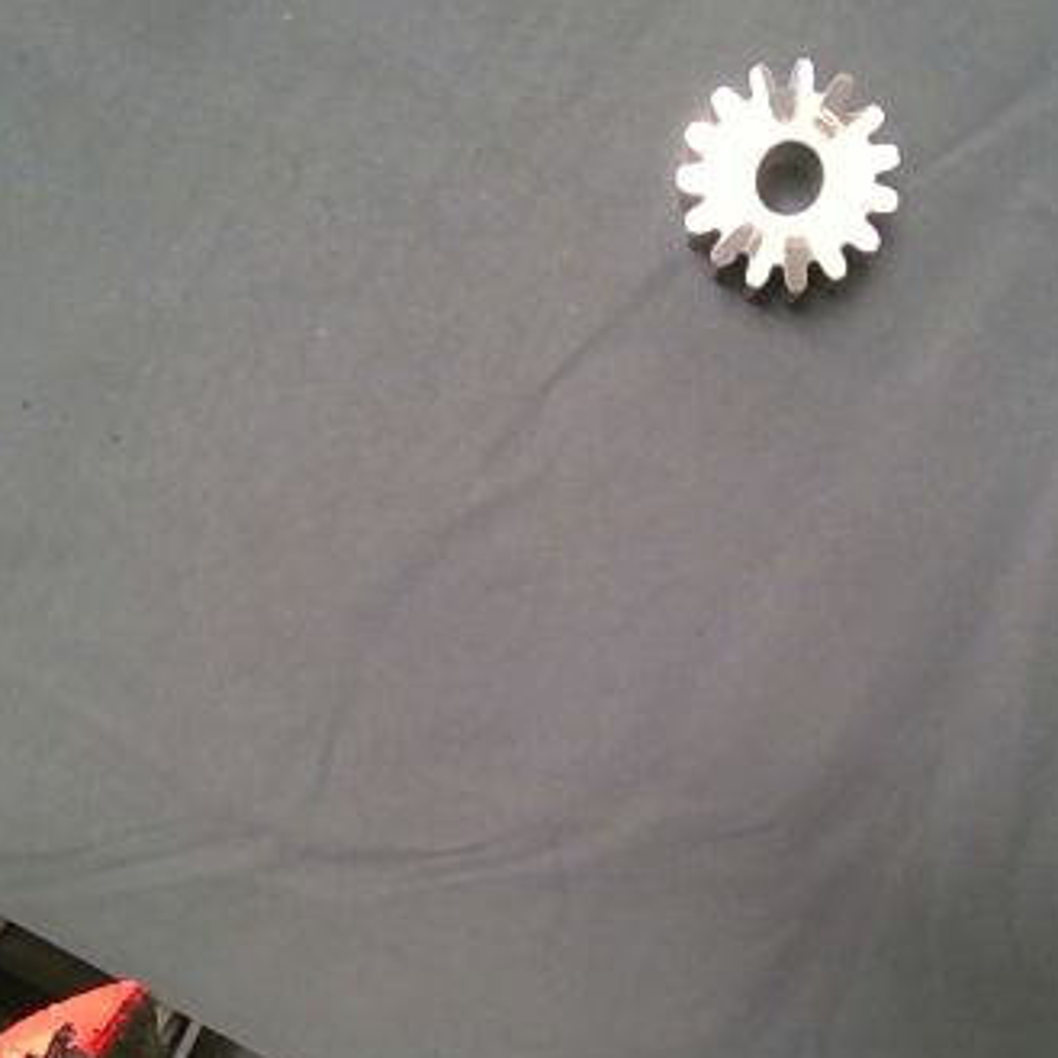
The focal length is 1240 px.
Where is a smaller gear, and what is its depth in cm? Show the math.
Position in the image: (783, 175)
Edges: (716, 90), (845, 246)
Apparent size = sqrt((845 - 716)^2 + (246 - 90)^2) = 202 px
True size ≈ 4.8 cm
Distance = focal length * true size / apparent size = 1240 * 4.8 / 202 = 29.5 cm
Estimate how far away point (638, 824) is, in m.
0.354
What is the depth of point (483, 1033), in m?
0.370
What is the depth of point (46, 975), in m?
0.886
